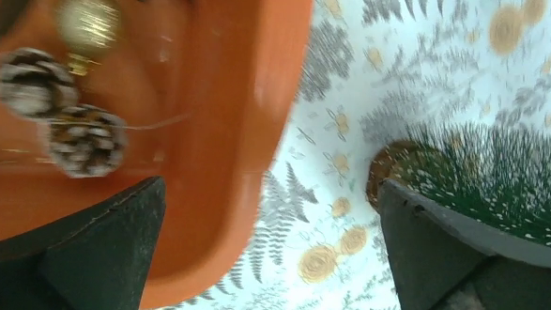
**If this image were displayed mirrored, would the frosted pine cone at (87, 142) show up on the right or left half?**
Right.

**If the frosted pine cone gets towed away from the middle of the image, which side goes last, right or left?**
Right.

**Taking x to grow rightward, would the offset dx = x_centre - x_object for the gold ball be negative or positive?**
Positive.

